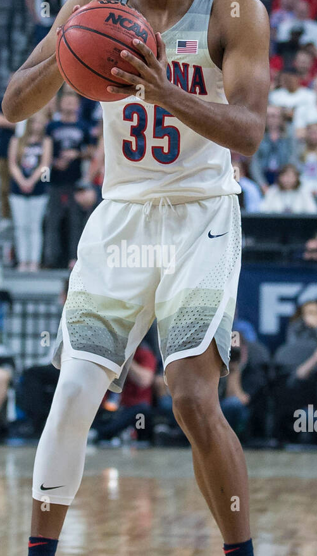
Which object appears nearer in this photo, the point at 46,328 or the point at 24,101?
the point at 24,101

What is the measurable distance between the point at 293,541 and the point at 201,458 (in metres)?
2.08

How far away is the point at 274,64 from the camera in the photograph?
13.8 meters

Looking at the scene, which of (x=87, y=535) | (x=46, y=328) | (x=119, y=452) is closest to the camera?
(x=87, y=535)

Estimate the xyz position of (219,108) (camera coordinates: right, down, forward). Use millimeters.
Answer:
(185, -514, 3722)

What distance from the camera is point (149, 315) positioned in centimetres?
415

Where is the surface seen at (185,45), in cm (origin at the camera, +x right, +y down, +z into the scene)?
(9, -77, 405)

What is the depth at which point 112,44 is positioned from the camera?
11.9 ft

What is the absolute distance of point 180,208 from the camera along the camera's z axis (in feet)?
13.5

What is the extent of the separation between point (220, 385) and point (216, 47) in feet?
19.8

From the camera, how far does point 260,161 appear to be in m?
12.2

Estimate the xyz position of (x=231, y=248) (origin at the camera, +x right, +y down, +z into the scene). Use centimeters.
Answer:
(25, -10, 411)

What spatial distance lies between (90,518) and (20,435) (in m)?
4.11

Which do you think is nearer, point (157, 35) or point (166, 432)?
point (157, 35)

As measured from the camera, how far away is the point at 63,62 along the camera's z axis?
375 cm

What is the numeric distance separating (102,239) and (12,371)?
6791 millimetres

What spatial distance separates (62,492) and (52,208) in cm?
806

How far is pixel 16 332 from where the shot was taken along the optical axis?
1204cm

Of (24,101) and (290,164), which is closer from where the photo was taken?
(24,101)

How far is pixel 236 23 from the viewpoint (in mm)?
4014

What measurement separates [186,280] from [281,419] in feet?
21.1

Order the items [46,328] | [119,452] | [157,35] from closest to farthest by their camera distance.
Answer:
[157,35] < [119,452] < [46,328]

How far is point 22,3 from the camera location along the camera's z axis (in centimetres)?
1652
